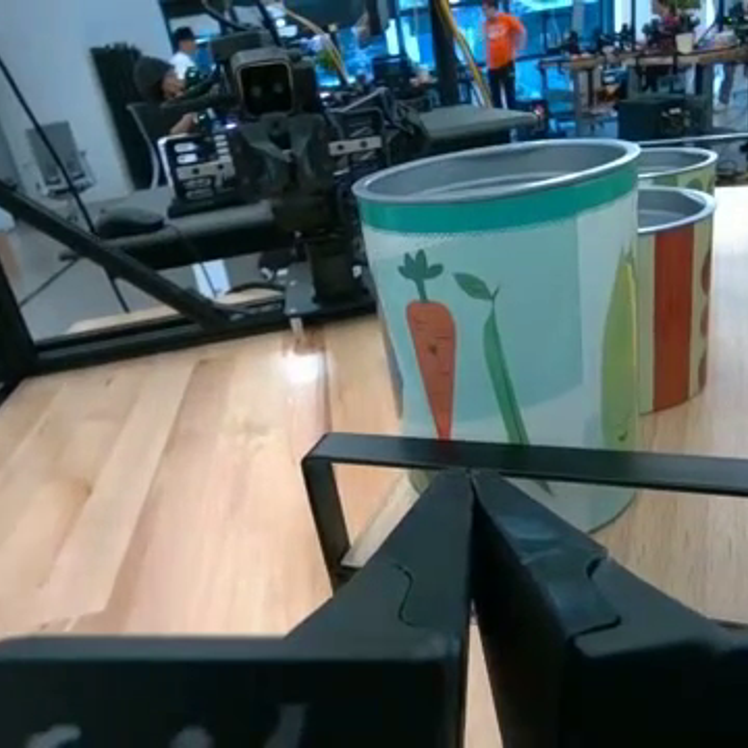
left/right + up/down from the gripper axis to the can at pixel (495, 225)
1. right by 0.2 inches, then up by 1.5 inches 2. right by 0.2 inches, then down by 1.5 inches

1

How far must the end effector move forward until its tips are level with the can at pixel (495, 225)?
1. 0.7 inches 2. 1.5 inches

2

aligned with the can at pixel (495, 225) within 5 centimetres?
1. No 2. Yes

2

